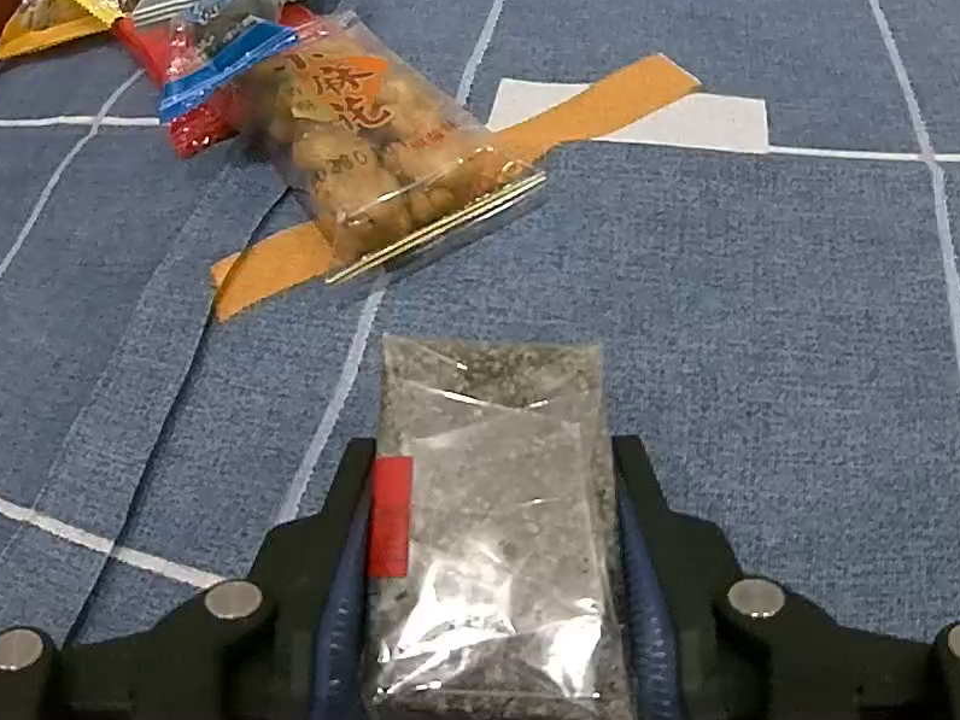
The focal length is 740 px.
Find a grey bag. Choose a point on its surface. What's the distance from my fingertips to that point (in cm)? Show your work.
Where the fingertips would meet: at (494, 465), depth ≈ 12.9 cm
Grey bag: at (503, 514), depth ≈ 9.9 cm
Ahead = object depth - fingertip depth = 9.9 - 12.9 = -3.0 cm
Right of the fingertips ≈ 0.1 cm
Down from the fingertips ≈ -0.1 cm
Distance = √(ahead² + right² + down²) = √((-3.0)² + 0.1² + (-0.1)²) = 3.0 cm
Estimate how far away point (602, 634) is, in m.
0.09
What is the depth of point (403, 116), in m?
0.17
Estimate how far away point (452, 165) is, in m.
0.17
